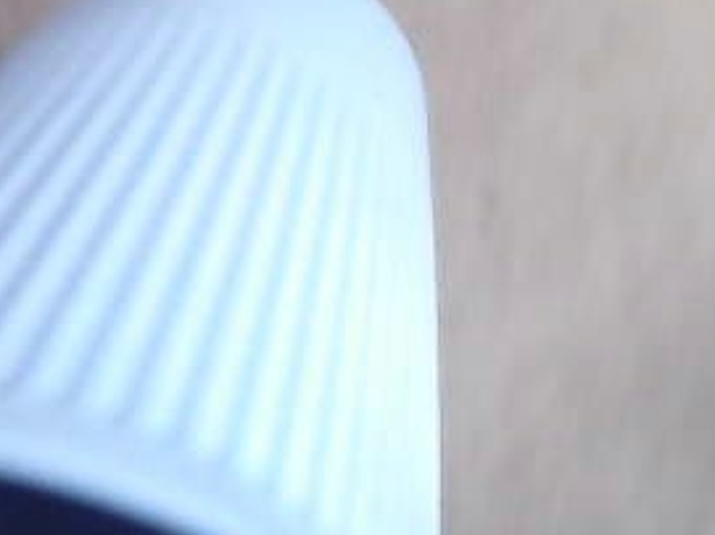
The surface at (x=156, y=35) and the surface at (x=46, y=11) sit about 196mm from each other.
The surface at (x=156, y=35) lies at roughly 142mm from the camera.
When the surface at (x=655, y=11) and the surface at (x=46, y=11) are compared by camera distance, the farther is the surface at (x=655, y=11).
The surface at (x=220, y=154) lies at roughly 120mm from the camera.
The surface at (x=346, y=459) is at a depth of 98mm.
The surface at (x=402, y=383) has a depth from the camera of 116mm.
The estimated depth of the surface at (x=645, y=222) from the camera is 401mm.
Going straight from the surface at (x=402, y=383) to the surface at (x=655, y=11) covers 363mm.
